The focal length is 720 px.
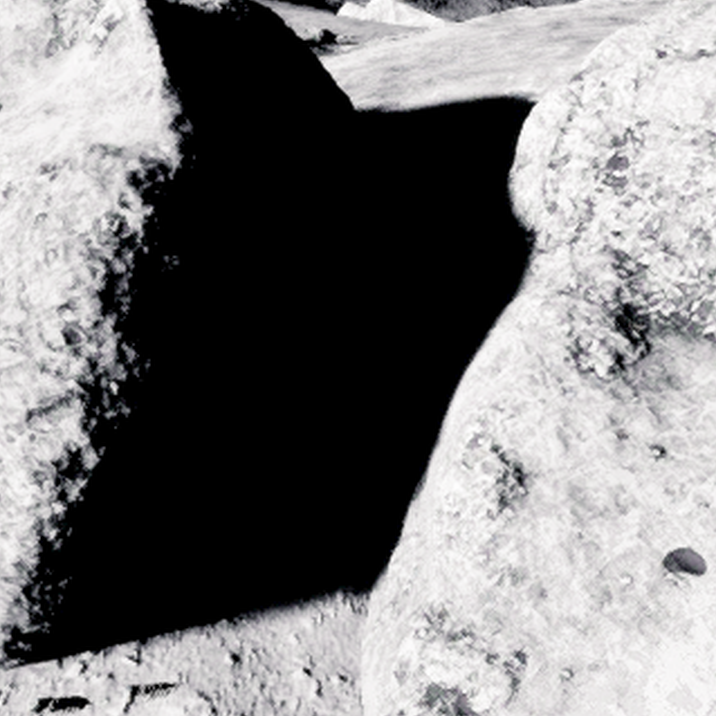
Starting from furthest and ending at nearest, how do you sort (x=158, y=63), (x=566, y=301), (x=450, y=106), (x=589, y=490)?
1. (x=450, y=106)
2. (x=158, y=63)
3. (x=566, y=301)
4. (x=589, y=490)

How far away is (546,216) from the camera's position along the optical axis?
281 cm

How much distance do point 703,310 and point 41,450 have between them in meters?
2.09

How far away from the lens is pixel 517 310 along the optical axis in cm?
250

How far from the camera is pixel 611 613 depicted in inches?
70.4

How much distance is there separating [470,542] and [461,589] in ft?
0.42

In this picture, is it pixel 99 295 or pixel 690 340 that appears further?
pixel 690 340

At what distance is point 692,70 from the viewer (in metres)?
2.45

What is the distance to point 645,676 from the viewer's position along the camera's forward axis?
1.67 meters

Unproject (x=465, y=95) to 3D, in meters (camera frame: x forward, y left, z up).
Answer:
(4.09, -0.63, 1.50)

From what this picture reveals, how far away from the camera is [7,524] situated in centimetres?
217

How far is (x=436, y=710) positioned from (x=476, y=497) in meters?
0.56

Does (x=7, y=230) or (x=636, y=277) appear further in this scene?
(x=636, y=277)

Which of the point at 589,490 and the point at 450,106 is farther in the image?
the point at 450,106

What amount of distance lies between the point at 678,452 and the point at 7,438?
1937 millimetres

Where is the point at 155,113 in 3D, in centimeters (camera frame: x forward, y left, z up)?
(242, 66, 81)

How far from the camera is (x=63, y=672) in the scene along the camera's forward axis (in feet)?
8.47

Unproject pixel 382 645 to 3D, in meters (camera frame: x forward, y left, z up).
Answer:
(2.29, -0.09, -0.92)

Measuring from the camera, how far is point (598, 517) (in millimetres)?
1955

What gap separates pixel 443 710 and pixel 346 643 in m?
0.78

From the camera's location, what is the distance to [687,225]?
2384mm

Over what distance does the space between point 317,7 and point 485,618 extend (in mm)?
59360

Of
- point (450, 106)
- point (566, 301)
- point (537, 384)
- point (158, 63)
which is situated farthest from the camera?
point (450, 106)
